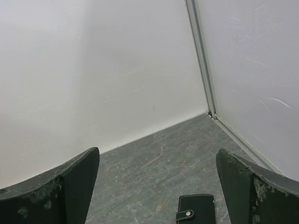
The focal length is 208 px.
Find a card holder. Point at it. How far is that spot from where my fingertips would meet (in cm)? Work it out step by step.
Where the fingertips would meet: pixel (156, 152), depth ≈ 14.9 cm
Card holder: pixel (197, 218), depth ≈ 42.6 cm
Forward = object depth − fingertip depth = 42.6 − 14.9 = 27.7 cm
Right of the fingertips ≈ 7.9 cm
Down from the fingertips ≈ 16.9 cm
Total distance = √(forward² + right² + down²) = √(27.7² + 7.9² + 16.9²) = 33.4 cm
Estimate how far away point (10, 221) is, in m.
0.061
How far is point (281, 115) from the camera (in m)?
0.434
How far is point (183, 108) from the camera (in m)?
0.807
